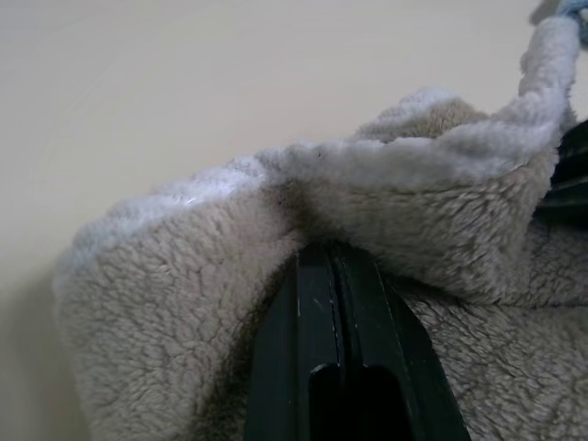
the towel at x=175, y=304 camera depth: 2.6 in.
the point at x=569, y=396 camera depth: 2.7 in.
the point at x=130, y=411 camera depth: 2.5 in.
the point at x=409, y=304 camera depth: 3.0 in.
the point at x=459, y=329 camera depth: 3.0 in.
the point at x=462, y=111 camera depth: 3.2 in.
